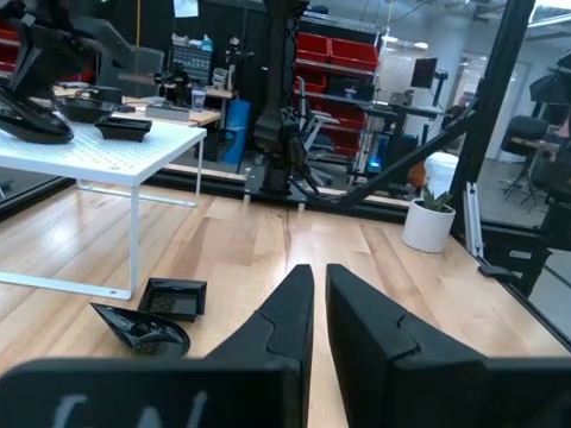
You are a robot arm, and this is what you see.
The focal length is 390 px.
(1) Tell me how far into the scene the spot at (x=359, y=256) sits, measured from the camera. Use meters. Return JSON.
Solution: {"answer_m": 0.601}
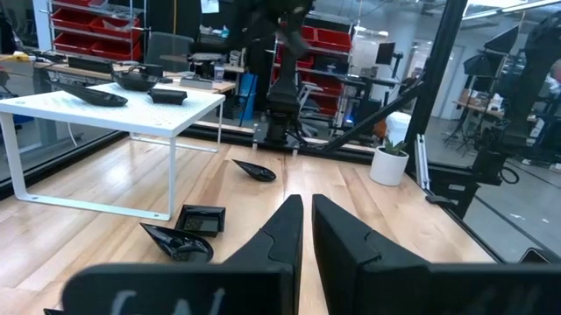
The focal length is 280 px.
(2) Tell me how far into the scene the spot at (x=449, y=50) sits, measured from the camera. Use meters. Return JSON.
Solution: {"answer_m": 0.684}
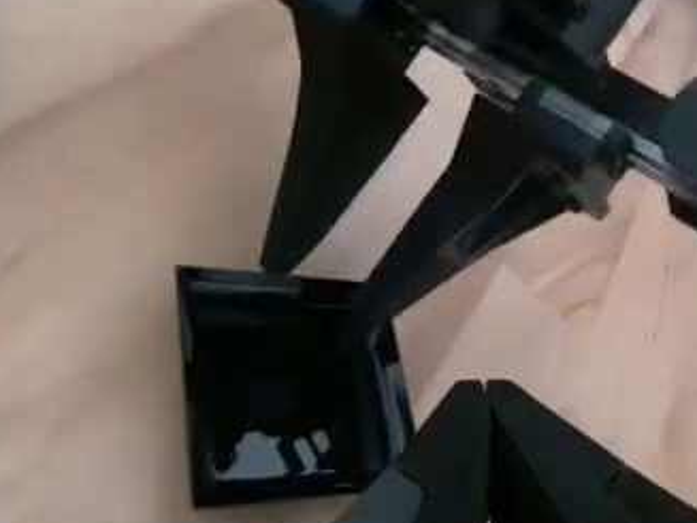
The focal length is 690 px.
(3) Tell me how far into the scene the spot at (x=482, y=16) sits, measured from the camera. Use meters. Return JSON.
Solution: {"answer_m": 0.166}
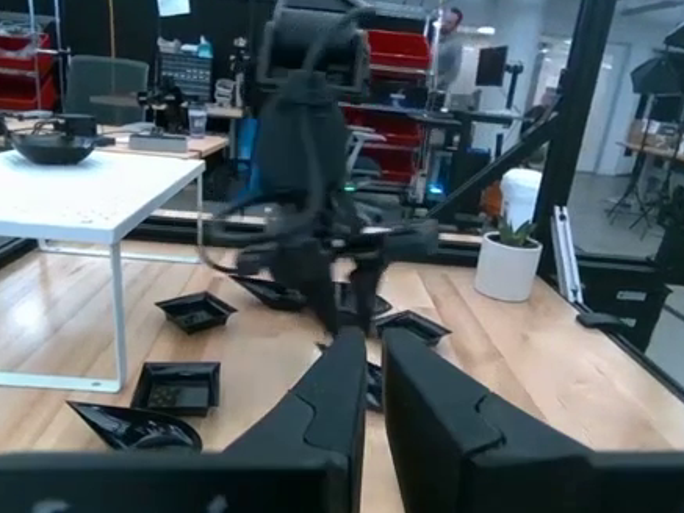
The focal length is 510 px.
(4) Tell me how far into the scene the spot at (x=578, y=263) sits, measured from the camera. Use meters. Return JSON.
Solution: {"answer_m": 0.791}
